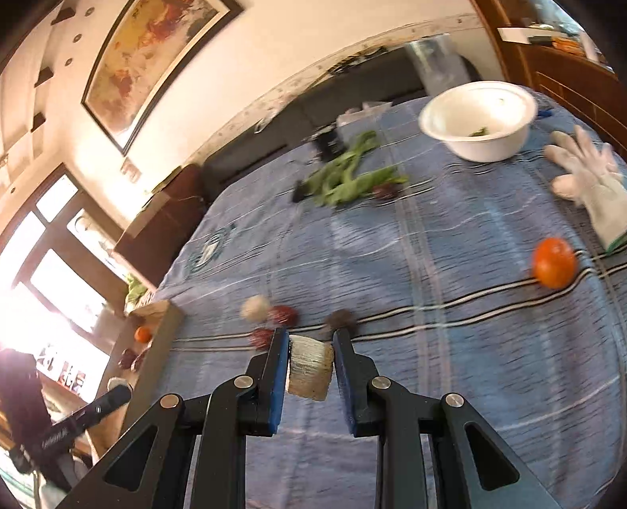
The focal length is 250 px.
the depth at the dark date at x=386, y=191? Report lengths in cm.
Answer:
26.0
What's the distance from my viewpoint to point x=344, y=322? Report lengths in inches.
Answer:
6.7
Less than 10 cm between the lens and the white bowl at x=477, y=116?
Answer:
no
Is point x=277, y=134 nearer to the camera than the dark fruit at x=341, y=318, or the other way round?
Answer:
dark fruit at x=341, y=318
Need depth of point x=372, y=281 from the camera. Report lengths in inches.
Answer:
7.8
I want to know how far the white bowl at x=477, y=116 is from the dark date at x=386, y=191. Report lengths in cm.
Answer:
17.9
